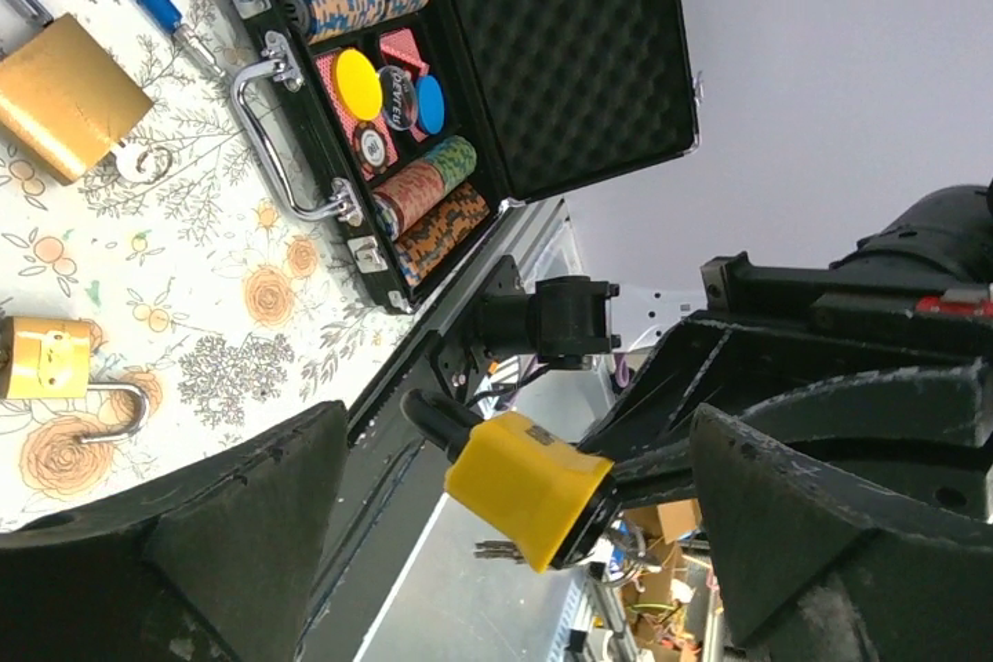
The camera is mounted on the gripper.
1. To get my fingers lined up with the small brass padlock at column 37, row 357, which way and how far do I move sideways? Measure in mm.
214 mm left
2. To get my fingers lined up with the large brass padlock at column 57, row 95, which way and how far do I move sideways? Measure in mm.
210 mm left
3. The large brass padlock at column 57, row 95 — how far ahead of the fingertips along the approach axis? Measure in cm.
17.5 cm
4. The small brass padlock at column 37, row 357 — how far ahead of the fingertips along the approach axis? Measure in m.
0.079 m
